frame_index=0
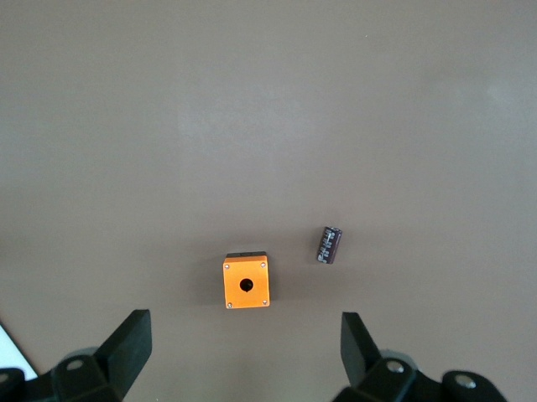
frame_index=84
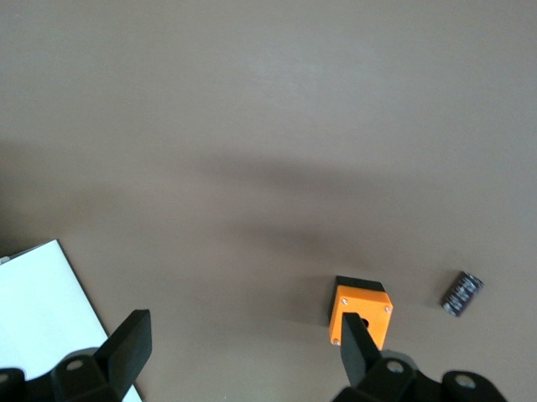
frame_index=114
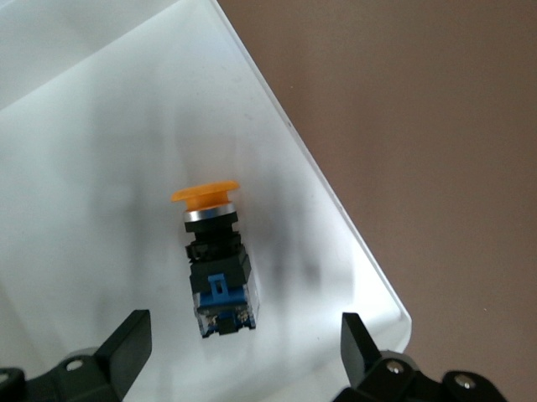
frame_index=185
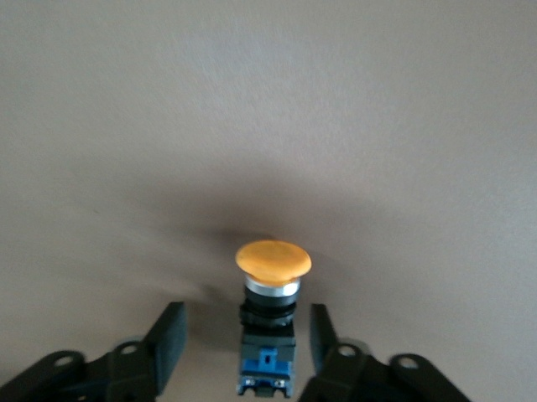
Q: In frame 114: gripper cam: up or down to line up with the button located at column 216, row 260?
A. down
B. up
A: B. up
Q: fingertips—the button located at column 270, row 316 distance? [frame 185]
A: 1.2 cm
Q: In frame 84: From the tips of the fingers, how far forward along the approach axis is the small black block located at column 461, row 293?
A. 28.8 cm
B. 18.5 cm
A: A. 28.8 cm
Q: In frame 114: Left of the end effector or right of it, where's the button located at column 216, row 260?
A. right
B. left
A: B. left
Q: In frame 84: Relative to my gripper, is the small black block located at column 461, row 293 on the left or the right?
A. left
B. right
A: B. right
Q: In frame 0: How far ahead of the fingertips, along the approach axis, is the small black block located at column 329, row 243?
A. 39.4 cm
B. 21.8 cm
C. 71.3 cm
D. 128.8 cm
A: A. 39.4 cm
